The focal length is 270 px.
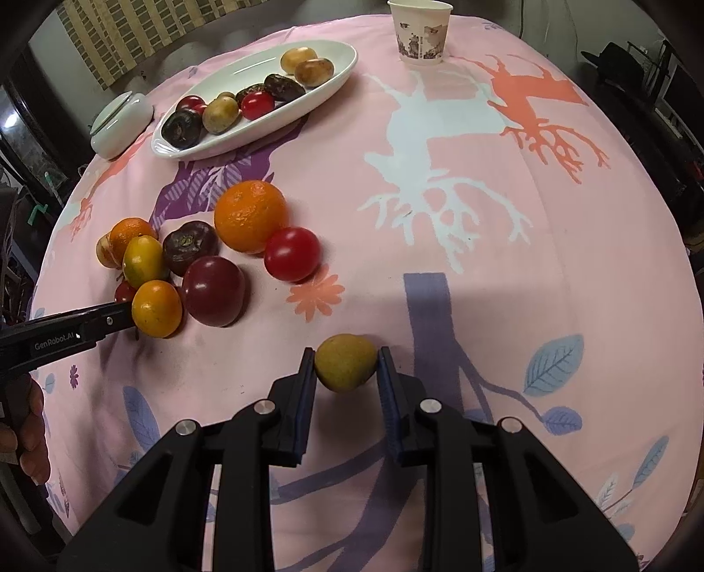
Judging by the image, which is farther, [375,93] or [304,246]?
[375,93]

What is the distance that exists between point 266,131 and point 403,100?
0.126m

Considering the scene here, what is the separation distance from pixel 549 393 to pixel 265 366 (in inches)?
6.16

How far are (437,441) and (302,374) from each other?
0.180ft

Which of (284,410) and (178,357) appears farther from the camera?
(178,357)

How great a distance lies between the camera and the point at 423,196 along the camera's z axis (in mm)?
160

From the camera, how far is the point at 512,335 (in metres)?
0.123

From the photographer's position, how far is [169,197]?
210mm

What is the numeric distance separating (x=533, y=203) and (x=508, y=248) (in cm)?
4.4

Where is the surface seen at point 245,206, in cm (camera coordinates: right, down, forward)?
(-5.8, -4.6, 13.9)

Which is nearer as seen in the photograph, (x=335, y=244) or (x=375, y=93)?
(x=335, y=244)

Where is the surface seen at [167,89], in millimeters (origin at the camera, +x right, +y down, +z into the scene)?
(-376, -411, 350)

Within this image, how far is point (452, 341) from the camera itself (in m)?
0.129

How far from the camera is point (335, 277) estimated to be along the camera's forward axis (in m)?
0.152

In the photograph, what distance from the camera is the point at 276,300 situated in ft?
0.503

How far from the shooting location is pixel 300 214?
17.3cm

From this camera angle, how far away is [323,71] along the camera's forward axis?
0.674 ft

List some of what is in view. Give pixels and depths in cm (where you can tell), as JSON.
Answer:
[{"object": "white oval plate", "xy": [273, 128], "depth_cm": 19.0}, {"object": "paper cup", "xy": [419, 31]}, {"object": "pale green lidded bowl", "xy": [118, 123]}, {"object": "small yellow-green fruit", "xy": [346, 360], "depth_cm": 10.4}]
